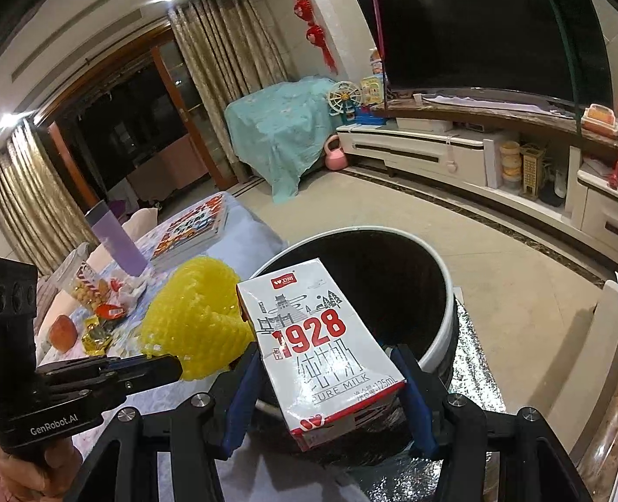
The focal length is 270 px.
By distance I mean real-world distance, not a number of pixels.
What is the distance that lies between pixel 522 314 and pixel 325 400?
768 millimetres

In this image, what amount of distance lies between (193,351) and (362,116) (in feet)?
5.571

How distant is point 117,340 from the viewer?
0.336 meters

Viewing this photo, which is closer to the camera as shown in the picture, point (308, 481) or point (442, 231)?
point (308, 481)

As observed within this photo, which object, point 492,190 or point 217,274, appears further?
point 492,190

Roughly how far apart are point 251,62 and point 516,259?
2661 millimetres

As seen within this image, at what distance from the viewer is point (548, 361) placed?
16.71 inches

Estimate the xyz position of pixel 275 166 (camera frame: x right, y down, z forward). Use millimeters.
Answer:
(-229, -572, 1744)

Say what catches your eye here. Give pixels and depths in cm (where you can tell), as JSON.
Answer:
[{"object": "TV stand", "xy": [451, 153], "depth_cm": 97.2}, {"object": "foam net", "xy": [194, 315]}, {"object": "purple cup", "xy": [116, 240], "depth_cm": 46.9}]

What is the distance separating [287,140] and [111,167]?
2712mm

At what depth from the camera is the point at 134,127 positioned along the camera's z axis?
263.3cm

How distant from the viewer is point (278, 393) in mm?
89

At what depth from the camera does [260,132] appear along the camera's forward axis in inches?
69.61

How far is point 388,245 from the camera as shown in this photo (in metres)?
0.252

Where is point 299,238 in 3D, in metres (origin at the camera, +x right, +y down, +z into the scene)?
(-0.046, -0.061, 1.349)

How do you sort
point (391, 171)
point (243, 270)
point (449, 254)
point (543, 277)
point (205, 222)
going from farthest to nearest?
1. point (391, 171)
2. point (449, 254)
3. point (543, 277)
4. point (205, 222)
5. point (243, 270)

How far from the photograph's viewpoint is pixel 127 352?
30.1cm

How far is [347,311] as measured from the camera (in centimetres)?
11.5
